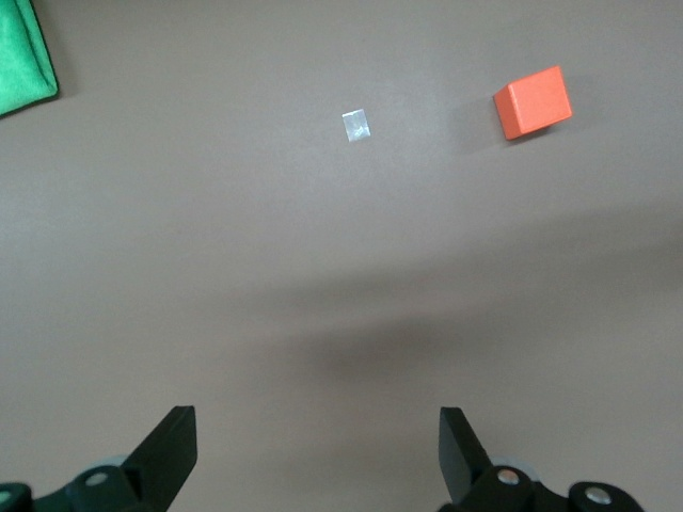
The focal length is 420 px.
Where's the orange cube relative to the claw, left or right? Right
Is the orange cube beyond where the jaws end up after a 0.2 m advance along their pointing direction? Yes
